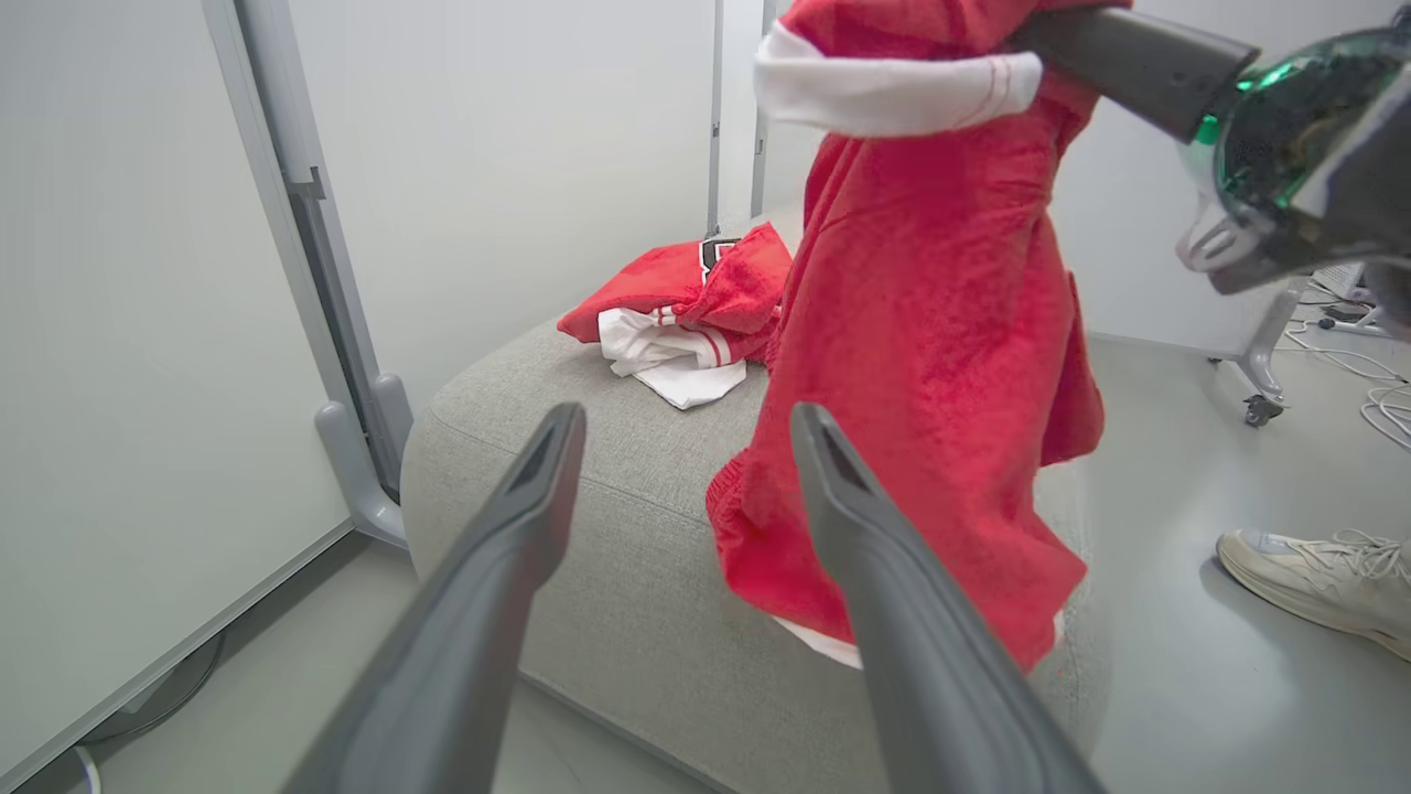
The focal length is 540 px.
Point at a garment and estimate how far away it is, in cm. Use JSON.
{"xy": [684, 312], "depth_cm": 41.2}
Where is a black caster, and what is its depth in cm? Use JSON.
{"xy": [1261, 411], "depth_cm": 101.1}
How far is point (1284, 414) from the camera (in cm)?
106.3
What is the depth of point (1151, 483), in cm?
86.6
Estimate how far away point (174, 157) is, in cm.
45.4
